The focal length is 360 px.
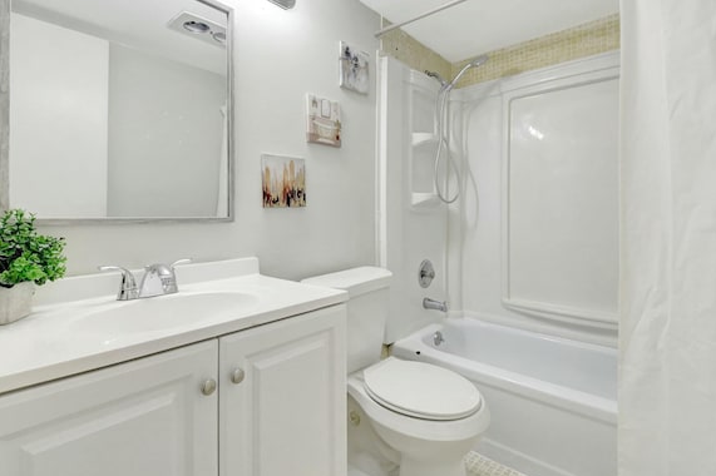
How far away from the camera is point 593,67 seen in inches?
79.3

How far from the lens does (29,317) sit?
0.85m

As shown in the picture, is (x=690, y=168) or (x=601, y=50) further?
(x=601, y=50)

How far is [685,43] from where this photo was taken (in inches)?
29.4

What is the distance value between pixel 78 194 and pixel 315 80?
41.0 inches

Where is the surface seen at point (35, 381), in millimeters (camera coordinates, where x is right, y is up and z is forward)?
(-507, -225, 576)

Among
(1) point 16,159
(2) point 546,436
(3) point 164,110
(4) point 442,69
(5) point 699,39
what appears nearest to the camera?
(5) point 699,39

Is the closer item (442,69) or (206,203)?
(206,203)

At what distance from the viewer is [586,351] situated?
6.75ft

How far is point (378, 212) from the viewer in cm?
199

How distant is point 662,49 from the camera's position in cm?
78

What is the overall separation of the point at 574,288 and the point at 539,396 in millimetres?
860

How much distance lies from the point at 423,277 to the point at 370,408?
1098 millimetres

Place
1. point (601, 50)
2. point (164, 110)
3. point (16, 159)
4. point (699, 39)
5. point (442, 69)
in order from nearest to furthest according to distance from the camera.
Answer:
point (699, 39) < point (16, 159) < point (164, 110) < point (601, 50) < point (442, 69)

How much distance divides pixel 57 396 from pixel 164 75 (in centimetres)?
100

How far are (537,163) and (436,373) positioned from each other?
151cm

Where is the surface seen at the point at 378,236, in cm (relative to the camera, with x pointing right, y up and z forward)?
(11, 1, 200)

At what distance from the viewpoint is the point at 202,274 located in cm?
124

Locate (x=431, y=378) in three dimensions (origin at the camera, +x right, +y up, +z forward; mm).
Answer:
(302, -575, 1489)

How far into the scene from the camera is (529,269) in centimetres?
233

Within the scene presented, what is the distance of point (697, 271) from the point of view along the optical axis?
29.7 inches

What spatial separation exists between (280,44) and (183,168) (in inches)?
26.6

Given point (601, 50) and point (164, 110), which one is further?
point (601, 50)
